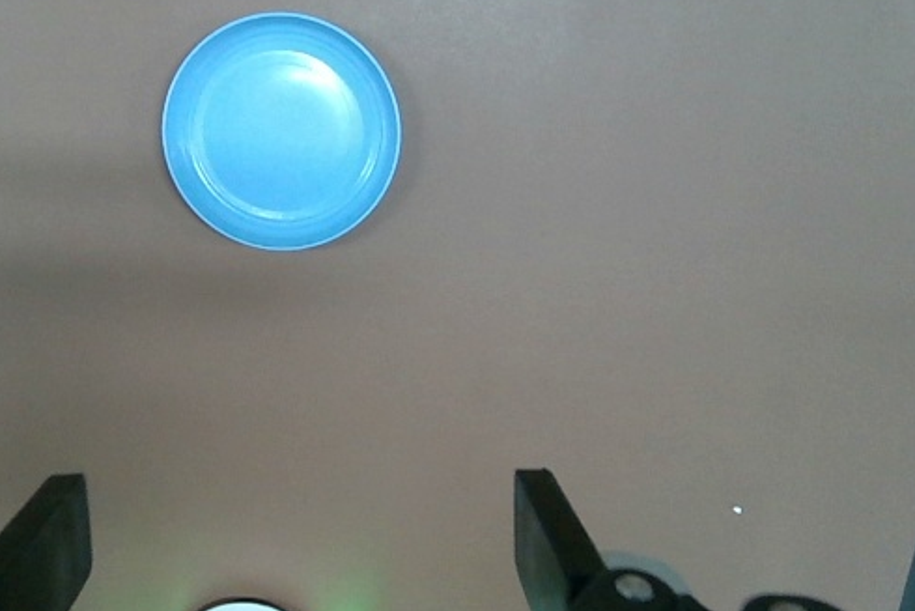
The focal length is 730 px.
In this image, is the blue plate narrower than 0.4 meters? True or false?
True
